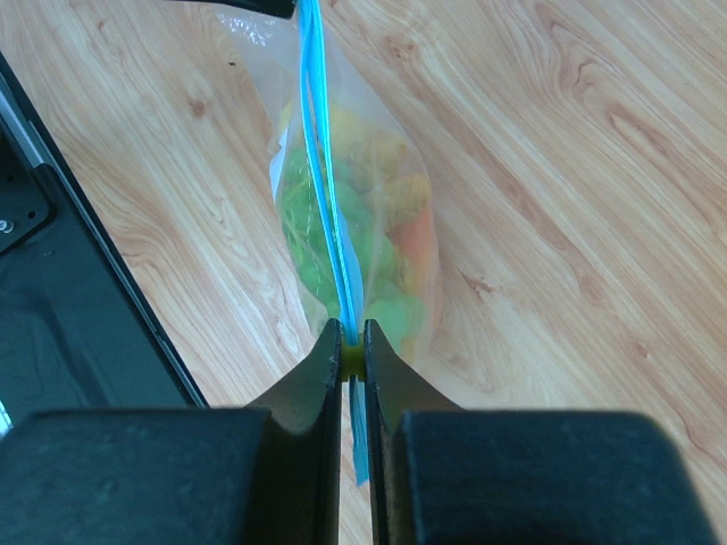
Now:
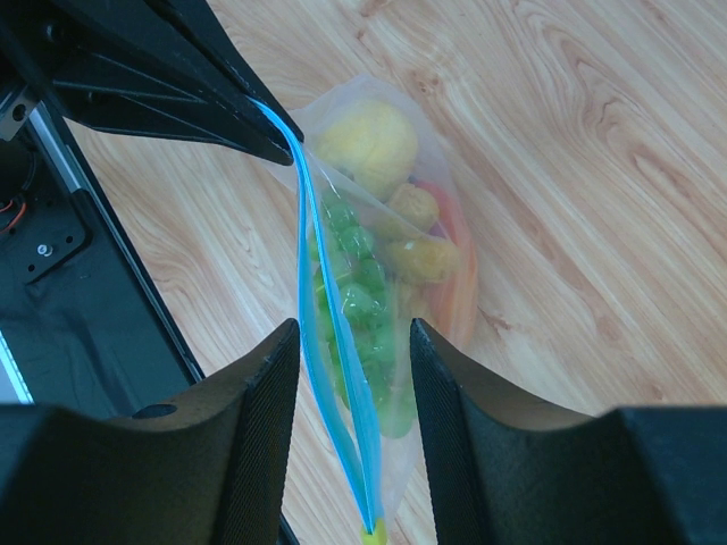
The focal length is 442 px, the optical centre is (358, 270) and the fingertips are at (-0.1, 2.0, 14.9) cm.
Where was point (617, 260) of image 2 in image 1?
[597, 219]
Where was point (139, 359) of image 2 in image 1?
[107, 338]
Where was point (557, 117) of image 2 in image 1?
[533, 79]
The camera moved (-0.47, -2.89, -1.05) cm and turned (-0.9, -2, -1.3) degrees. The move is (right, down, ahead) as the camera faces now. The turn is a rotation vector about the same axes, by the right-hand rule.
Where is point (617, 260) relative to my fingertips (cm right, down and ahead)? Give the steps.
Same point in image 1: (597, 219)
Lens distortion: small
Corrected for the turn = (597, 219) rotated by (0.9, 2, 1.3) degrees = (619, 217)
Shift in y = 217 - 260 = -43 px
Pixels from centre = 217 - 270 = -53 px
Depth = (focal length × move down - pixels from centre × move ahead) / shift = (442 × (-2.89) - (-53) × (-1.05)) / (-43) = (-1277.38 - 55.65) / (-43) = -1333.03 / (-43) = 31.0 cm
Right of the camera ≈ 18.4 cm
Down from the camera ≈ -0.7 cm
From the fingertips = (right, down, depth) - fingertips = (18.4, -0.7, 31.0) - (-0.1, 2.0, 14.9) = (18.5, -2.7, 16.1) cm
Between the fingers? no
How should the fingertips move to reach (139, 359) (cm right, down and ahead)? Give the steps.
Same point in image 1: (107, 338)
Lens distortion: small
Corrected for the turn = (107, 338) rotated by (0.9, 2, 1.3) degrees = (126, 324)
Shift in y = 324 - 359 = -35 px
Pixels from centre = 324 - 270 = 54 px
Depth = (focal length × move down - pixels from centre × move ahead) / shift = (442 × (-2.89) - 54 × (-1.05)) / (-35) = (-1277.38 - (-56.7)) / (-35) = -1220.68 / (-35) = 34.9 cm
Right of the camera ≈ -17.5 cm
Down from the camera ≈ 7.1 cm
From the fingertips = (right, down, depth) - fingertips = (-17.5, 7.1, 34.9) - (-0.1, 2.0, 14.9) = (-17.4, 5.1, 20.0) cm
Between the fingers? no
